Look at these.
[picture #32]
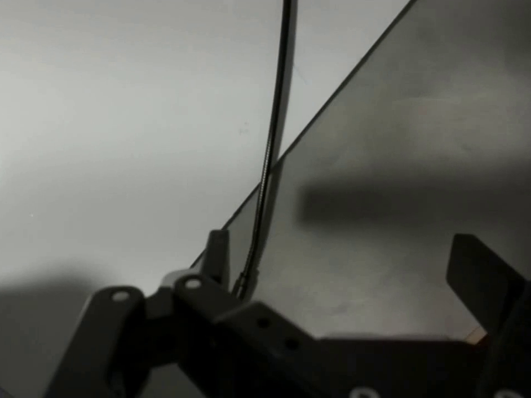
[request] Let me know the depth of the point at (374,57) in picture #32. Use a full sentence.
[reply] From the lens, the point at (374,57) in picture #32 is about 20.0 cm away.
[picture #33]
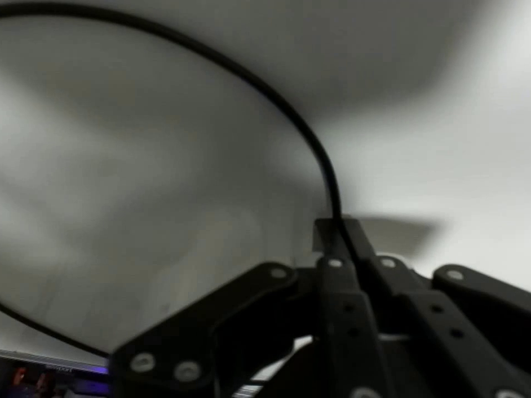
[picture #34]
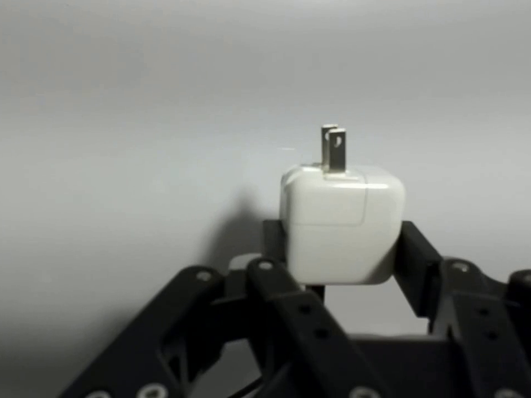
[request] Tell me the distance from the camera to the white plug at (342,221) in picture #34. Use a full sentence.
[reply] From the lens, the white plug at (342,221) in picture #34 is about 14.8 cm away.
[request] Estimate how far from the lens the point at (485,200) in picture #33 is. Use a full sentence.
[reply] The camera's distance to the point at (485,200) in picture #33 comes out to 16.5 cm.
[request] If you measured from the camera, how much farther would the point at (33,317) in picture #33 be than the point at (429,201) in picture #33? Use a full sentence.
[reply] Compared with the point at (429,201) in picture #33, the point at (33,317) in picture #33 is farther from the lens by 10.9 cm.
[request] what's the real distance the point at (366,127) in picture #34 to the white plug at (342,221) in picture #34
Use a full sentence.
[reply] From the point at (366,127) in picture #34 to the white plug at (342,221) in picture #34 it is 11.6 cm.
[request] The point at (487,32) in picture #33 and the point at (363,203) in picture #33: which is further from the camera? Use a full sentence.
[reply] Out of the point at (487,32) in picture #33 and the point at (363,203) in picture #33, the one further from the camera is the point at (363,203) in picture #33.
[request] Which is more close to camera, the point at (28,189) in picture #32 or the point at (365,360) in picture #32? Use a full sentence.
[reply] For the point at (28,189) in picture #32 versus the point at (365,360) in picture #32, closer to the camera is the point at (365,360) in picture #32.
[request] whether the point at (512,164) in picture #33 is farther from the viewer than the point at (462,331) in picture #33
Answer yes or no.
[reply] Yes.
